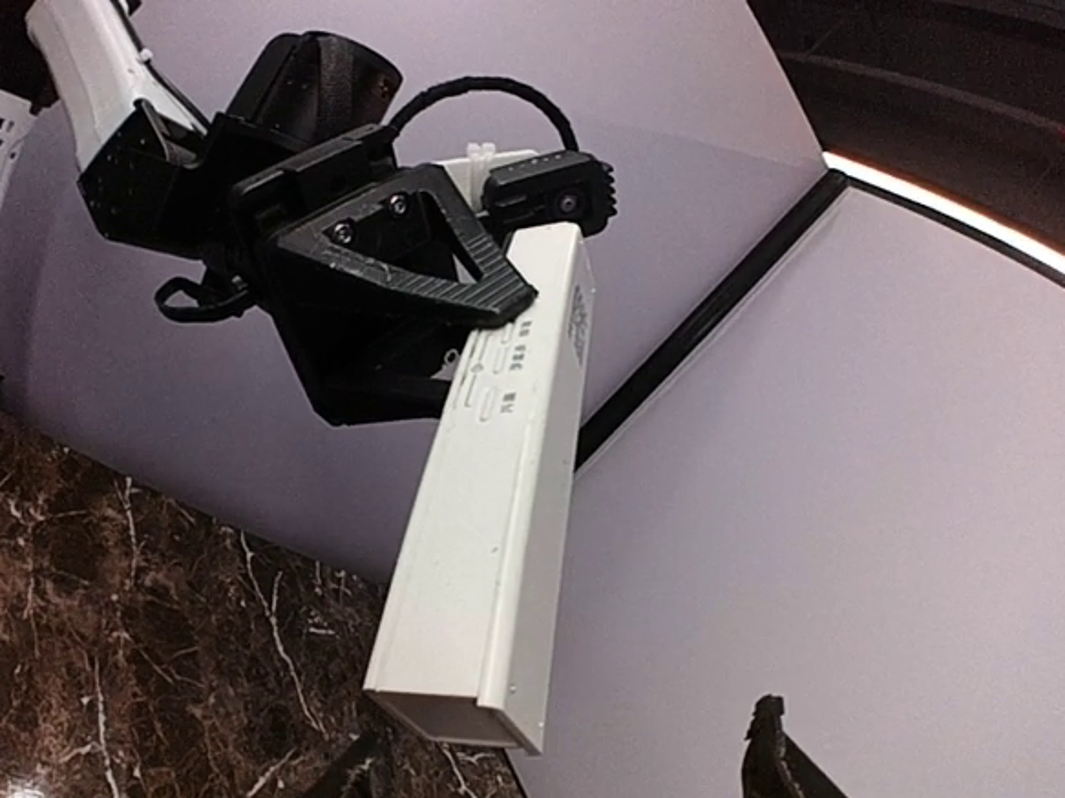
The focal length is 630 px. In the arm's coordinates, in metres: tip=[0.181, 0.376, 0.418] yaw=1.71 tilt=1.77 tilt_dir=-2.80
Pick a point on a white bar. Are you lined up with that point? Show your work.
White bar: at (461, 665)
Going straight down, the gripper lands: below the image
Gap right in the image ≈ -0.024 m
Gap up in the image ≈ 0.002 m
Image right, in the arm's axes = (cos(yaw), sin(yaw)) = (cos(1.71), sin(1.71)) = (-0.139, 0.990)
Image up, in the arm's axes = (-sin(yaw), cos(yaw)) = (-0.990, -0.139)
Move = gap right × image right + gap up × image up = -0.024 × (-0.139, 0.990) + 0.002 × (-0.990, -0.139) = (0.001, -0.024) m
Goal = tip + move = (0.181, 0.376) + (0.001, -0.024) = (0.182, 0.352) m
Length of the move = √(0.001² + (-0.024)²) = 0.024 m
Lined up (within 0.02 m)? 0.024 ≥ 0.02, so no
